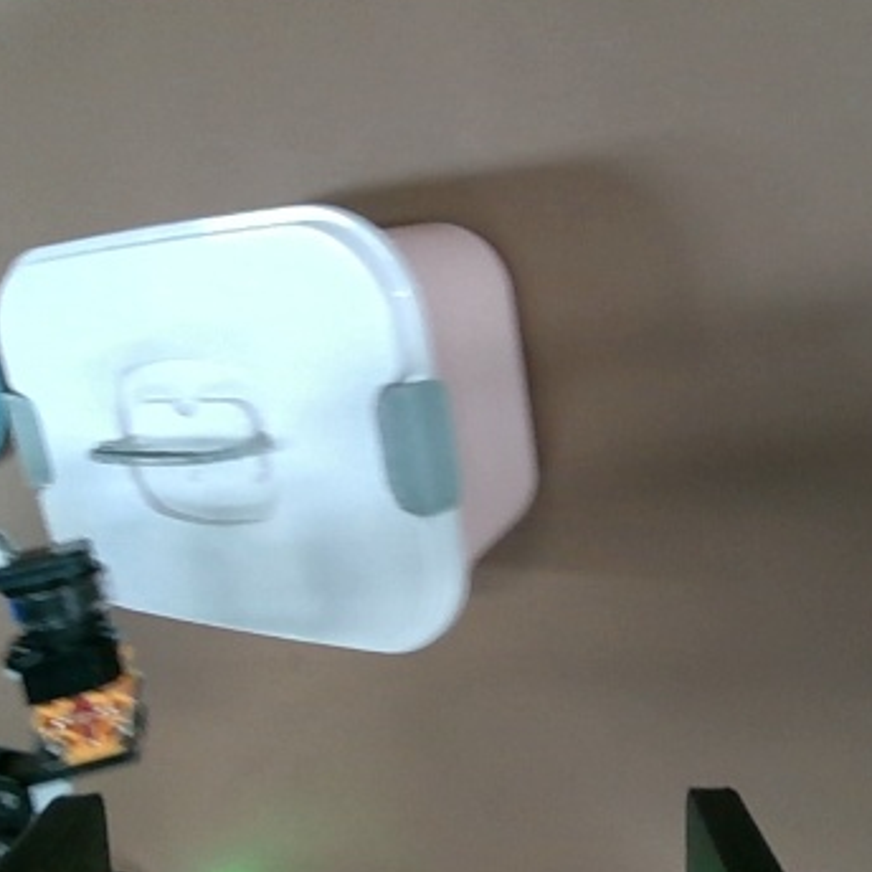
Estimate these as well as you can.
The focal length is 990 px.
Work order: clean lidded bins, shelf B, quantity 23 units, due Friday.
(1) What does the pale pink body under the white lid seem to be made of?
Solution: It seems to be made of smooth plastic.
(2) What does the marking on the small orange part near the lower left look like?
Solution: A red and white pattern
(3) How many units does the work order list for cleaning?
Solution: 23 units
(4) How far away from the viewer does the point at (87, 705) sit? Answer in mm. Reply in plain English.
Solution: Somewhere near 337 millimeters.
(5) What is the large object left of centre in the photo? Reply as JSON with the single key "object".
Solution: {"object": "lidded storage container"}
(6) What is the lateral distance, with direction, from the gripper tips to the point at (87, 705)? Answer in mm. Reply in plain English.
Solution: Approximately 117 millimeters left.
